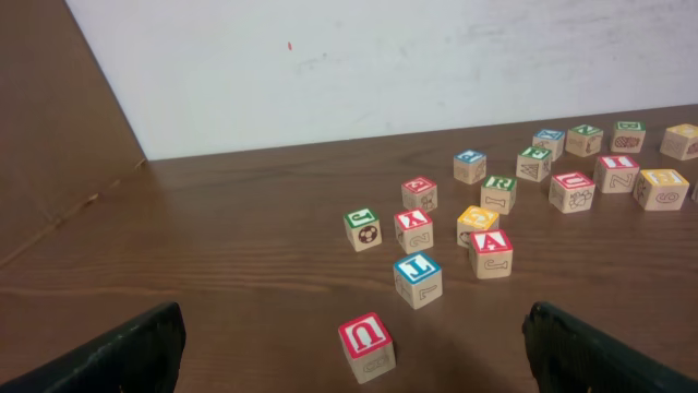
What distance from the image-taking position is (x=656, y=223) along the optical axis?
33.2 centimetres

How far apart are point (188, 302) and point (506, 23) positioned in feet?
1.787

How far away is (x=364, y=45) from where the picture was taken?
1.792 ft

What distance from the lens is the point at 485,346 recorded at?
0.846 ft

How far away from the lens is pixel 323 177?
0.525 m

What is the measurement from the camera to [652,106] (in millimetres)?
538

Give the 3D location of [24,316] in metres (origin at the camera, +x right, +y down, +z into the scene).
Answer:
(-0.345, 0.126, 0.370)

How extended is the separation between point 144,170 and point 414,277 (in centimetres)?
59.8

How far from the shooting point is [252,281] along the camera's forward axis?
35.9 cm

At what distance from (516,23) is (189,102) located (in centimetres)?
55.1

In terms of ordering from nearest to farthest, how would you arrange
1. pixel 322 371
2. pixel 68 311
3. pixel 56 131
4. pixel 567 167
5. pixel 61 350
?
pixel 322 371, pixel 61 350, pixel 68 311, pixel 567 167, pixel 56 131

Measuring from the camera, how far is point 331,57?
563 mm

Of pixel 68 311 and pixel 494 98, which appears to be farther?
pixel 494 98

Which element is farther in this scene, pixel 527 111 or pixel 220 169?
pixel 220 169

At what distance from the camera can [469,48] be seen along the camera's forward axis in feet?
1.737

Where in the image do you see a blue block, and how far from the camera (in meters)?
[418, 278], 0.284 meters

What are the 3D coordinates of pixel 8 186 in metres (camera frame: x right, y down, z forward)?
(-0.469, -0.015, 0.479)

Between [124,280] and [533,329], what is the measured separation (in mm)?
431
